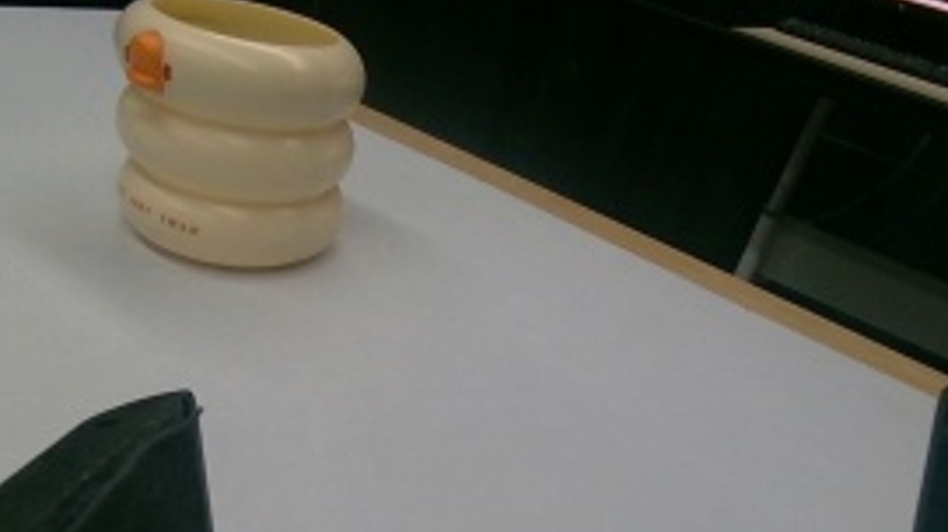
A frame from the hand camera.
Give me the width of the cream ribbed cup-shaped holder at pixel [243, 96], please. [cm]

9.6 cm

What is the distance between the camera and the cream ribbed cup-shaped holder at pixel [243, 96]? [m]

0.299 m

